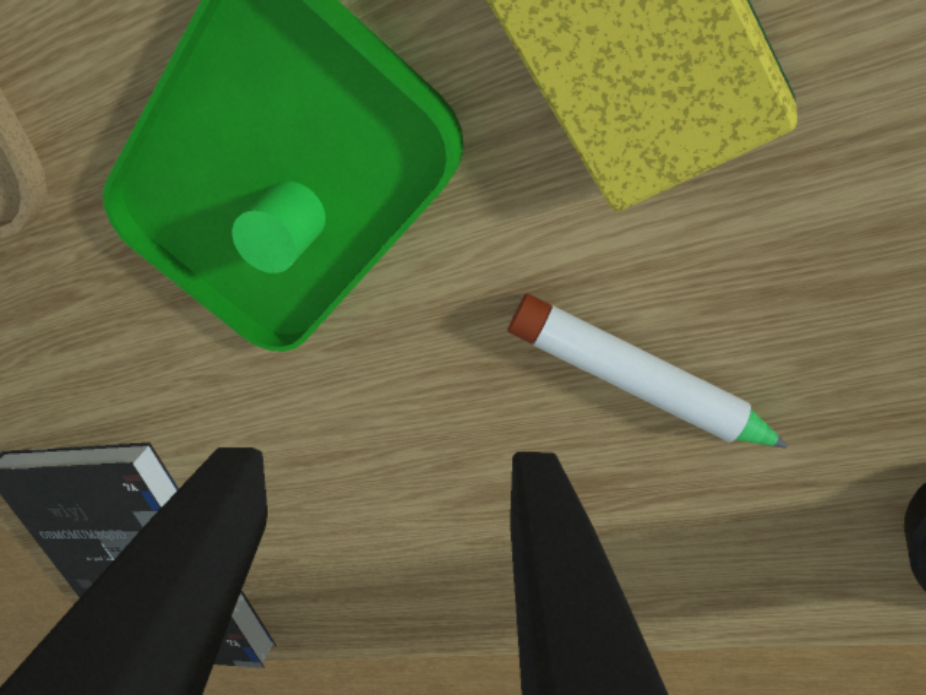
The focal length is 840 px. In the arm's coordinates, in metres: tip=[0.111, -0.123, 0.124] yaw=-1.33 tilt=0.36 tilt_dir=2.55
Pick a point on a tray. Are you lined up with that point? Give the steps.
Tray: pixel (271, 128)
Where the gripper would land: (614, 45)
Error right in the picture ≈ -0.138 m
Error up in the picture ≈ -0.052 m
Picture right, in the arm's axes = (cos(yaw), sin(yaw)) = (cos(-1.33), sin(-1.33)) = (0.238, -0.971)
Picture up, in the arm's axes = (-sin(yaw), cos(yaw)) = (0.971, 0.238)
Move = error right × picture right + error up × picture up = -0.138 × (0.238, -0.971) + (-0.052) × (0.971, 0.238) = (-0.083, 0.122) m
New position = tip + move = (0.111, -0.123) + (-0.083, 0.122) = (0.028, -0.001) m
Length of the move = √((-0.083)² + 0.122²) = 0.148 m
Lined up (within 0.02 m)? 0.148 ≥ 0.02, so no
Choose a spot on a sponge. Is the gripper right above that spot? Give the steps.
Sponge: pixel (653, 84)
Where the gripper would land: (614, 45)
Error right in the picture ≈ 0.014 m
Error up in the picture ≈ -0.011 m
Picture right, in the arm's axes = (cos(yaw), sin(yaw)) = (cos(-1.33), sin(-1.33)) = (0.238, -0.971)
Picture up, in the arm's axes = (-sin(yaw), cos(yaw)) = (0.971, 0.238)
Move = error right × picture right + error up × picture up = 0.014 × (0.238, -0.971) + (-0.011) × (0.971, 0.238) = (-0.007, -0.016) m
New position = tip + move = (0.111, -0.123) + (-0.007, -0.016) = (0.104, -0.139) m
Length of the move = √((-0.007)² + (-0.016)²) = 0.017 m
Lined up (within 0.02 m)? 0.017 < 0.02, so yes
